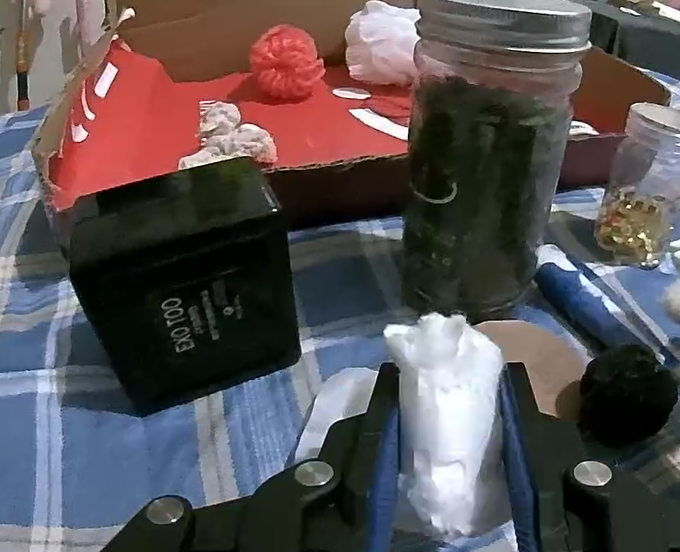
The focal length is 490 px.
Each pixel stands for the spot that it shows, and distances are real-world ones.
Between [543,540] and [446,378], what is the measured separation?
0.135 ft

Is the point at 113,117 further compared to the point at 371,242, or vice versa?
the point at 113,117

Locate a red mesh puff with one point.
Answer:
[286, 61]

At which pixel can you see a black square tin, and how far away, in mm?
[185,279], 142 mm

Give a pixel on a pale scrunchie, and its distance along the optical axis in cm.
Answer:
(231, 136), 26.6 cm

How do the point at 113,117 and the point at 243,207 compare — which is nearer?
the point at 243,207

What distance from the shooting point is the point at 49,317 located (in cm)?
19.7

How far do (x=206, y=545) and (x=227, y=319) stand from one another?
93mm

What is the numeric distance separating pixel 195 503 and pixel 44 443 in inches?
2.55

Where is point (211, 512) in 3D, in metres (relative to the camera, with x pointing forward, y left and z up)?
(0.078, 0.025, -0.041)

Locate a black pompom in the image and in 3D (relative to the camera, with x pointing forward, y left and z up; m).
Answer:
[628, 396], at (0.129, -0.086, -0.038)

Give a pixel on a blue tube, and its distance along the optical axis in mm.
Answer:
[580,294], 189 mm

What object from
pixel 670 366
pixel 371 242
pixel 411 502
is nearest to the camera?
pixel 411 502

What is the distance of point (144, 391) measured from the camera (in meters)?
0.16

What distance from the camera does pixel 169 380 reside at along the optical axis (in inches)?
6.34

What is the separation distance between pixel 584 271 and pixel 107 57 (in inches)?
14.20

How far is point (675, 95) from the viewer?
0.45 metres

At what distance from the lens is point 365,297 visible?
210 mm

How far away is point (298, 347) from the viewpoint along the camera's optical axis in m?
0.18

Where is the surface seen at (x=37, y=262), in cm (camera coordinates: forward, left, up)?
(22.5, 16.1, 0.5)

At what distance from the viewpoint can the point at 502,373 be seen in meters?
0.11

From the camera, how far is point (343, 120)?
33.7 centimetres
